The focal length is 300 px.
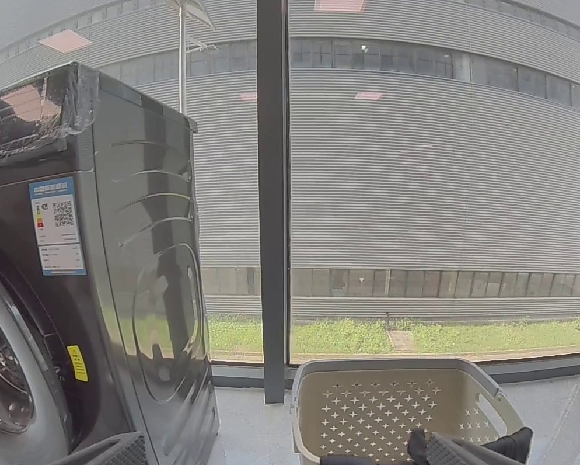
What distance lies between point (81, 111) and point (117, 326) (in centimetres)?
24.6

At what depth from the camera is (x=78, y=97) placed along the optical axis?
0.266 m

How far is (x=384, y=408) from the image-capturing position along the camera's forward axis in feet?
1.784

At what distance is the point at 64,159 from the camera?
26.6 cm

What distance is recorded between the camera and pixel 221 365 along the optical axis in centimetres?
95.8

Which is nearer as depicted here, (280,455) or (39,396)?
(39,396)

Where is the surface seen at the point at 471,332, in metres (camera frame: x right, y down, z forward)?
(0.635, 0.326, 0.928)

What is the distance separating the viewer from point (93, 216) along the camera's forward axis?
0.294 m

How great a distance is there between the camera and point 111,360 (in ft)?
1.001

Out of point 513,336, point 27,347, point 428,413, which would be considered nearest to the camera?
point 27,347

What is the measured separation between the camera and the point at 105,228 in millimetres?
313

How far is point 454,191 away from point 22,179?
0.962 metres

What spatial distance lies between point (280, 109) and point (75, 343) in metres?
0.649

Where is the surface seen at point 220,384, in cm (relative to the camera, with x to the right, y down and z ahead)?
(-23.3, 50.5, 91.9)

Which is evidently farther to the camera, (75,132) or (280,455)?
(280,455)

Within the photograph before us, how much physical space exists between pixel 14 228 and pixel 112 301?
149 mm

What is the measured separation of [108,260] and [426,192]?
2.669 ft

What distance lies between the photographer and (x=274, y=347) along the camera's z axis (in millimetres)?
818

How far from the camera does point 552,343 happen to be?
0.908 metres

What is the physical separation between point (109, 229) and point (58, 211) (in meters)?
0.062

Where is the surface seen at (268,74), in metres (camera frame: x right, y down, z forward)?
(-0.050, -0.386, 0.712)

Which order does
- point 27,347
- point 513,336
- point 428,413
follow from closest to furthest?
point 27,347 → point 428,413 → point 513,336

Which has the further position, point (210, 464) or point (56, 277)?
point (210, 464)
